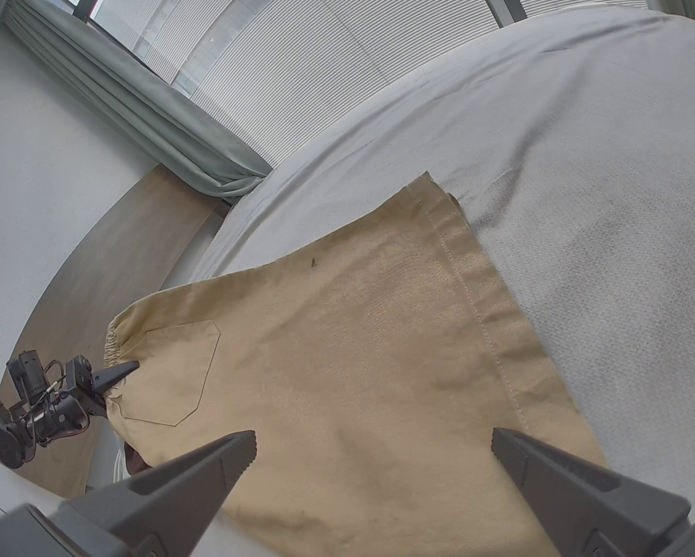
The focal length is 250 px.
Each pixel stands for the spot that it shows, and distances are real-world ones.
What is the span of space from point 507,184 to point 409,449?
0.627 ft

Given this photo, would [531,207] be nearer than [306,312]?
Yes

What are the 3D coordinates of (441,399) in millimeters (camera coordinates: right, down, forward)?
(47, 61, 114)

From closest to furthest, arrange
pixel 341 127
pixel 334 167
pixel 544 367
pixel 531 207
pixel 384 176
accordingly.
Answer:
pixel 544 367 < pixel 531 207 < pixel 384 176 < pixel 334 167 < pixel 341 127

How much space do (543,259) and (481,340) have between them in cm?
5.9

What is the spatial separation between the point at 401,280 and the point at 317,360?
8.6 centimetres

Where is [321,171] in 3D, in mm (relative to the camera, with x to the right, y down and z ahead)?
(-56, -223, 517)

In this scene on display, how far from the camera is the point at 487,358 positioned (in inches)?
4.33

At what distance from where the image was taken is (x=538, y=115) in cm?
18.7

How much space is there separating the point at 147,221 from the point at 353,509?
1.33 meters

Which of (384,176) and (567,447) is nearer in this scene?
(567,447)

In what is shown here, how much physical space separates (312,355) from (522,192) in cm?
19.7

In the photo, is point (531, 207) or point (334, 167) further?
point (334, 167)

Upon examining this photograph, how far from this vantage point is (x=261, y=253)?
0.46 m

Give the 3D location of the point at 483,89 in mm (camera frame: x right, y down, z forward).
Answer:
(194, -291, 301)

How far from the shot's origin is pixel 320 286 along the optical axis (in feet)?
0.74

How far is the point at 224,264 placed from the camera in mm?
626

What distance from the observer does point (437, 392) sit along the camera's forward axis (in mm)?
118

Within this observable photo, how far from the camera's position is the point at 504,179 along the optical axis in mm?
169

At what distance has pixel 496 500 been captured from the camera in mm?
69

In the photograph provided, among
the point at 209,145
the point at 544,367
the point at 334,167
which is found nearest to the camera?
the point at 544,367

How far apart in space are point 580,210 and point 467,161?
0.12 metres

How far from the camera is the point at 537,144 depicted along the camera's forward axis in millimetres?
166
